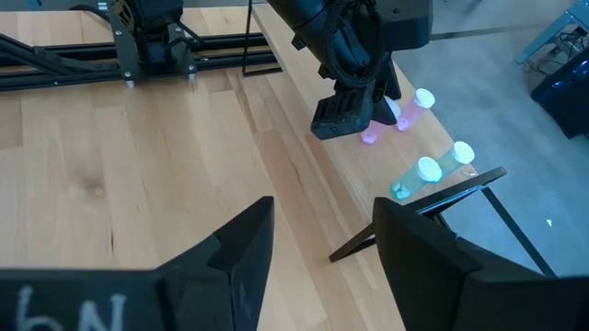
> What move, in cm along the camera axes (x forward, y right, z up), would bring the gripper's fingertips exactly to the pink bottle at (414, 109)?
(27.9, 14.7, 8.8)
